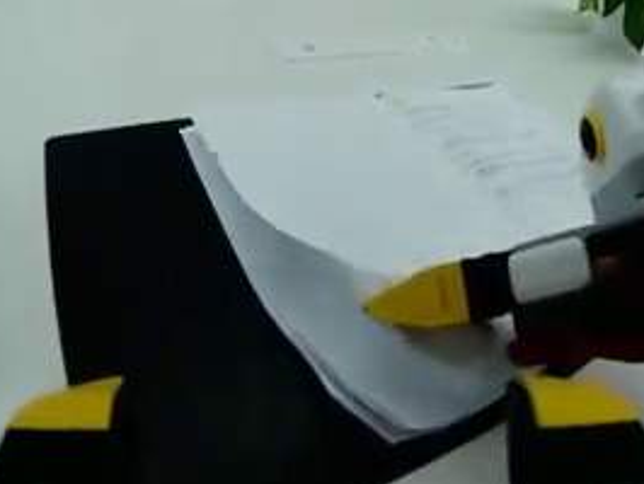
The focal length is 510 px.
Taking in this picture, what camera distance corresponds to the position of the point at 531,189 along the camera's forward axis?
0.382m

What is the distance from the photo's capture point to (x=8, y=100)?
15.47 inches

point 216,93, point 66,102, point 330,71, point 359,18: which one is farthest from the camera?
point 359,18

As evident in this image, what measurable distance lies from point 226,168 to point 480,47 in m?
0.481

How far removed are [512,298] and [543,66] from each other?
58.3cm

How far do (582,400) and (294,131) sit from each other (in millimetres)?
347

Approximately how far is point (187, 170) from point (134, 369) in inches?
6.61

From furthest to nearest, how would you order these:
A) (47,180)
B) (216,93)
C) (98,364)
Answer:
(216,93), (47,180), (98,364)

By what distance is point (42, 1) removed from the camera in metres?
0.600

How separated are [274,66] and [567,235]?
40.0 cm

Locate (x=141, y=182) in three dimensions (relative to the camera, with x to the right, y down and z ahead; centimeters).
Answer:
(-12.6, -3.9, 33.9)

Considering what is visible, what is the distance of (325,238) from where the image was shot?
0.322 meters

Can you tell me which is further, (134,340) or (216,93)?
(216,93)

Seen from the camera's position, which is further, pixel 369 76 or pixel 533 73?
pixel 533 73

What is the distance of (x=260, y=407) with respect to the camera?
23.2 centimetres

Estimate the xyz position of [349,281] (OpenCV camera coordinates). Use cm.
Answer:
(1.6, 2.3, 29.6)

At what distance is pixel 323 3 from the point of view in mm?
712

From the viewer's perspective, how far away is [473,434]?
0.234 metres

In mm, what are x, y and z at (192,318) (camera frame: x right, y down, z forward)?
(-68, 42, 265)

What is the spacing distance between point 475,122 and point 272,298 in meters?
0.286

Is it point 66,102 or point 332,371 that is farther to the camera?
point 66,102

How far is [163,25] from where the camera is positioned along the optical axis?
571mm

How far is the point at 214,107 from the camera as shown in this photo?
43.1 centimetres
